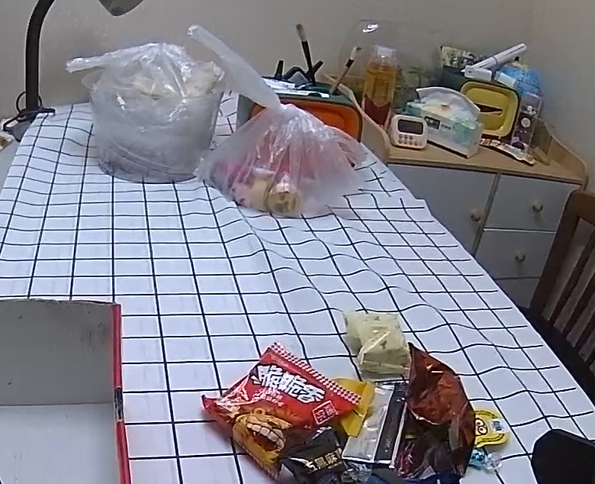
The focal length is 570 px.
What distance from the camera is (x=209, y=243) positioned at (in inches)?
28.62

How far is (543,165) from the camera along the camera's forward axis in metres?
1.289

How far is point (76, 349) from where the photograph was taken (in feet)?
1.371

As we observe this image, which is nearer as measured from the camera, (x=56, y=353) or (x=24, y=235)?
(x=56, y=353)

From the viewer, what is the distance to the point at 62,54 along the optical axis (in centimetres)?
107.7

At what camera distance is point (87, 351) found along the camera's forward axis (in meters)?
0.421

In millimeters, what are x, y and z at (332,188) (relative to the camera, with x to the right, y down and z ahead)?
(52, -79, 834)

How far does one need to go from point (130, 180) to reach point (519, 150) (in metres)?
0.930

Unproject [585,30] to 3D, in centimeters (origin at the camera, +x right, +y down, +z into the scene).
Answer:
(73.8, -54.7, 123.6)

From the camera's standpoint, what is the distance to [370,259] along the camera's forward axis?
0.759m

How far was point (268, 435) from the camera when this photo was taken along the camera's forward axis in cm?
42.1

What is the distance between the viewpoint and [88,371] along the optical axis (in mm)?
431

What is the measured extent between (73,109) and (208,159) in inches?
14.63

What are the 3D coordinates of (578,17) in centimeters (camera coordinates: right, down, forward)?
(73.3, -58.9, 125.1)

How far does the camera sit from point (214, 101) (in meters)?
0.875

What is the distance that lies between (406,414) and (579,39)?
1.211 metres

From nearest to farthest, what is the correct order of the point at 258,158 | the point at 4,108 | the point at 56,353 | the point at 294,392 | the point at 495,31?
the point at 56,353 < the point at 294,392 < the point at 258,158 < the point at 4,108 < the point at 495,31

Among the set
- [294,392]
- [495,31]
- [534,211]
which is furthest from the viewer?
[495,31]

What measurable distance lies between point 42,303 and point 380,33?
1056mm

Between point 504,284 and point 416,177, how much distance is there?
0.424 m

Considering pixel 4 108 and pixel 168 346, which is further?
pixel 4 108

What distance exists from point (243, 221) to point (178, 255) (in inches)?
4.57

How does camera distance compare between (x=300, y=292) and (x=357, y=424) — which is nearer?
(x=357, y=424)
